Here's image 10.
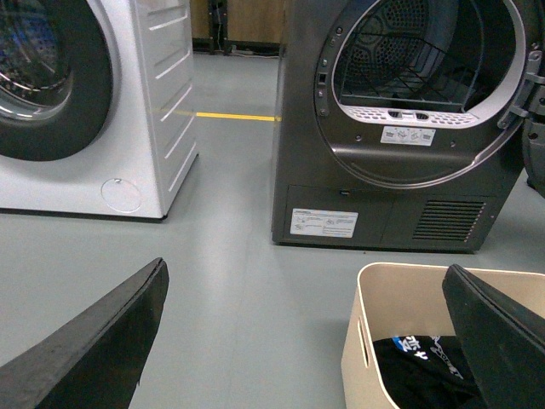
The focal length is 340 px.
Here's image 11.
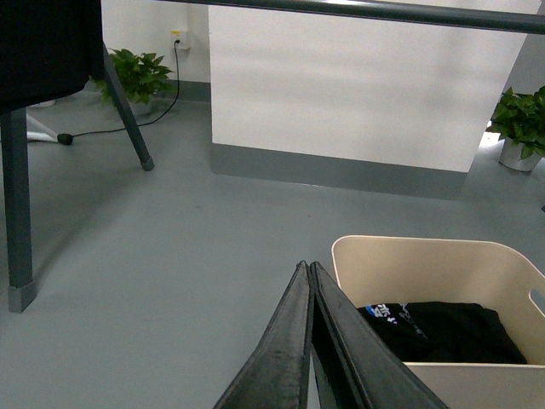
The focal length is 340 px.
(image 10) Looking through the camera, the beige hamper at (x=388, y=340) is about 65.3 centimeters away.
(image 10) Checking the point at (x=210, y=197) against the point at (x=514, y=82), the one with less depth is the point at (x=514, y=82).
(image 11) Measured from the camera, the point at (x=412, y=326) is 66.3 centimeters away.
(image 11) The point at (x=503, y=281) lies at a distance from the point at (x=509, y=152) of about 115.7 centimeters.
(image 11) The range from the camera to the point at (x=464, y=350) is 62.5 centimeters.
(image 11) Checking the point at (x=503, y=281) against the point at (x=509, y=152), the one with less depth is the point at (x=503, y=281).
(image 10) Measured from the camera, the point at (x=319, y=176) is 83.6 centimeters away.
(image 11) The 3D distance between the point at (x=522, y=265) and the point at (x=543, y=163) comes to 136.6 centimeters.
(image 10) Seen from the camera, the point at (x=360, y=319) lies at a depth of 49.6 centimeters.
